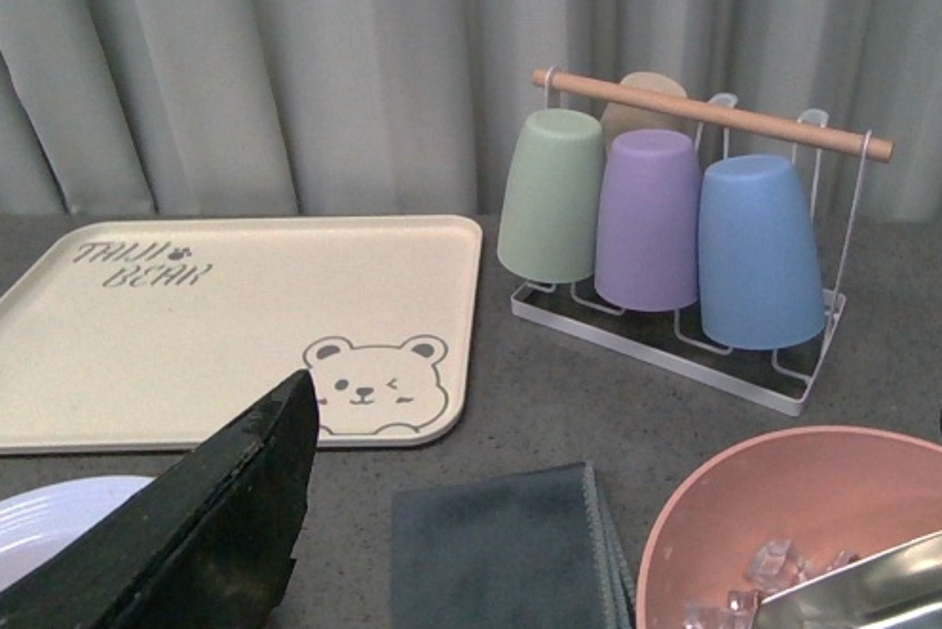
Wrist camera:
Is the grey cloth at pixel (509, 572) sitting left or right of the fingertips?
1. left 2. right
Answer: 1
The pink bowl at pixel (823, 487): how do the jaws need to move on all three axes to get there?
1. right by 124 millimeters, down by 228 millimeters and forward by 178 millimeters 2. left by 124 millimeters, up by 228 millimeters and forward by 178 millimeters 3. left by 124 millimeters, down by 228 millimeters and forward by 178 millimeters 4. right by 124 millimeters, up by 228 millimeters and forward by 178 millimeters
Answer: 1
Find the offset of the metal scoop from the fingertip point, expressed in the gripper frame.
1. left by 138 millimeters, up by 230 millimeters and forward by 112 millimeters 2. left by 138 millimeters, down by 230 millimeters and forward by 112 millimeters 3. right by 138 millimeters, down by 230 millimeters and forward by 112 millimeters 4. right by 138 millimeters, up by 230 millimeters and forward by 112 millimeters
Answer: 3
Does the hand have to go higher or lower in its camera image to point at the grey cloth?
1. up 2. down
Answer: 2
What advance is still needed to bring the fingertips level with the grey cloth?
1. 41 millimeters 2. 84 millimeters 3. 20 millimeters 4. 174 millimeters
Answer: 4
